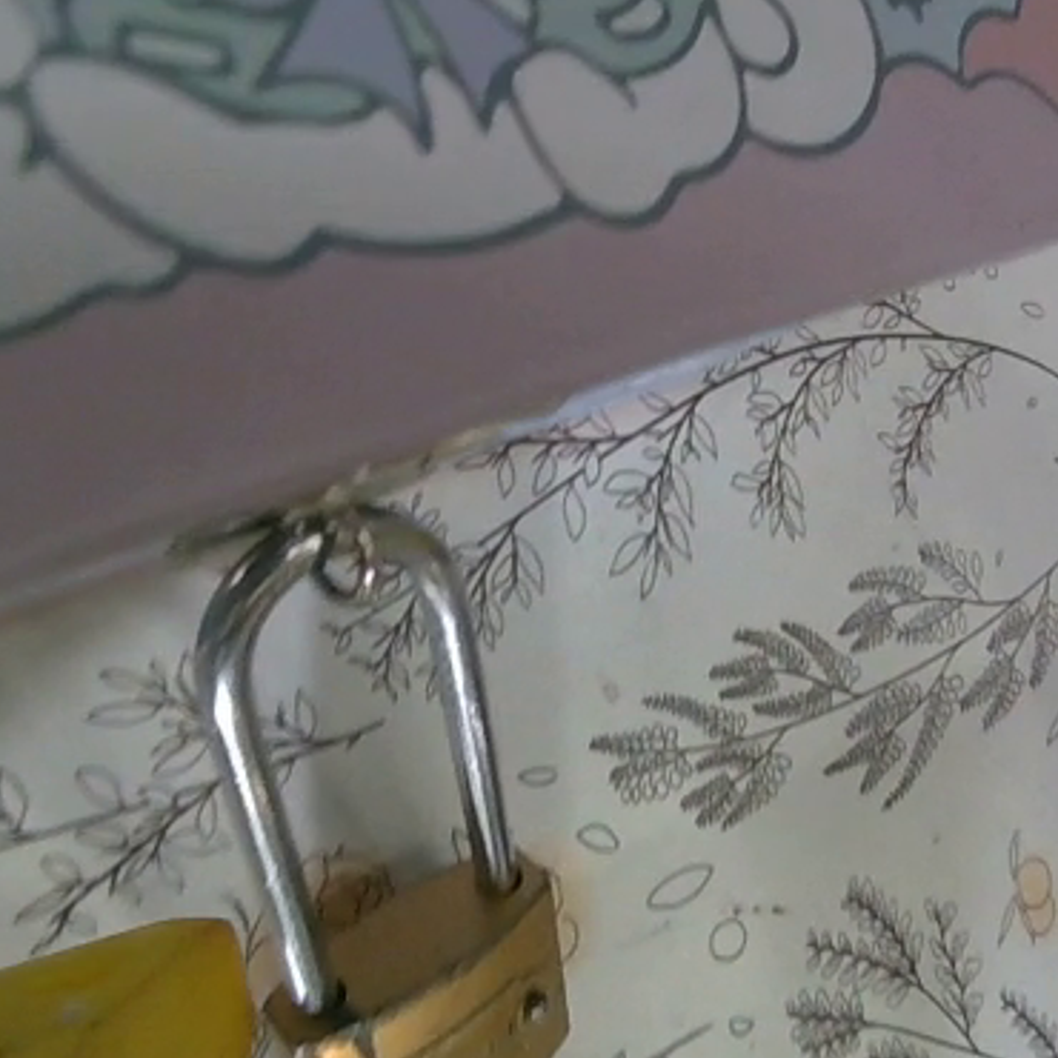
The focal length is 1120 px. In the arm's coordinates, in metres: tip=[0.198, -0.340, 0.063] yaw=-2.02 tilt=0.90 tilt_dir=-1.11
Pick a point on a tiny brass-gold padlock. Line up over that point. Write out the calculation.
Tiny brass-gold padlock: pixel (418, 1013)
Going straight down, the gripper lands at: (531, 936)
Error right in the image ≈ -0.013 m
Error up in the image ≈ -0.006 m
Image right, in the arm's axes = (cos(yaw), sin(yaw)) = (cos(-2.02), sin(-2.02)) = (-0.434, -0.901)
Image up, in the arm's axes = (-sin(yaw), cos(yaw)) = (0.901, -0.434)
Move = error right × image right + error up × image up = -0.013 × (-0.434, -0.901) + (-0.006) × (0.901, -0.434) = (0.000, 0.014) m
Goal = tip + move = (0.198, -0.340) + (0.000, 0.014) = (0.198, -0.326) m
Distance to move = √(0.000² + 0.014²) = 0.014 m
Lined up before the move (within 0.02 m)? 0.014 < 0.02, so yes
